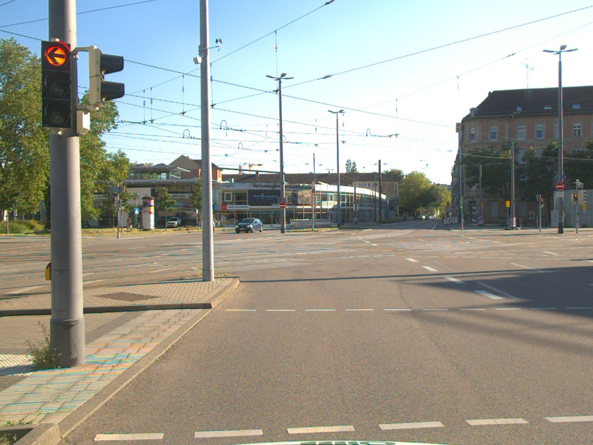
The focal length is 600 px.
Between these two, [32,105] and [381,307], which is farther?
[32,105]

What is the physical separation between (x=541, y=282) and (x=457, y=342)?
851cm

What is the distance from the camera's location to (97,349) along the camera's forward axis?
7.03 meters

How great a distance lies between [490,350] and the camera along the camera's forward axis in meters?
7.09

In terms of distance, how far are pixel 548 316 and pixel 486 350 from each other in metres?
3.25

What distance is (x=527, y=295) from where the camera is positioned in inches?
497

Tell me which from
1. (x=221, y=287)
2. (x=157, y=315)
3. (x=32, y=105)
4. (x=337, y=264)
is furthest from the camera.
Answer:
(x=32, y=105)

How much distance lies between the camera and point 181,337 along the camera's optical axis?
25.3ft

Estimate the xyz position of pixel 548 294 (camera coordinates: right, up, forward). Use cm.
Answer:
(544, -148, 1274)

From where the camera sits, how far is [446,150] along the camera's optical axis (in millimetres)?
40376

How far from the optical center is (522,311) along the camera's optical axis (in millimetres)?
10478

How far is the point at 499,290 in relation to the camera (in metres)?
13.4

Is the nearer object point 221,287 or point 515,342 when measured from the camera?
point 515,342

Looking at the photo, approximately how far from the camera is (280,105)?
55.0 meters

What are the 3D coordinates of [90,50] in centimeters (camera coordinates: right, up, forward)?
(-203, 161, 596)

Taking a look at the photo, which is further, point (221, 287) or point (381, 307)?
point (221, 287)

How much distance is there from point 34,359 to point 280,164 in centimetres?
4872

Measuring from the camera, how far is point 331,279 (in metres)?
15.5

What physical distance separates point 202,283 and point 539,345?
7.73 meters

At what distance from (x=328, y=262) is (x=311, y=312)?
10.1 meters

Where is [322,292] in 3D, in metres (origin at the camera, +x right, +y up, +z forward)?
(0.55, -1.43, 12.72)

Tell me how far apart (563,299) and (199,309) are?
24.2ft

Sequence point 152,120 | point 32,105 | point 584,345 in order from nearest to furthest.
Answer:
point 584,345 < point 152,120 < point 32,105
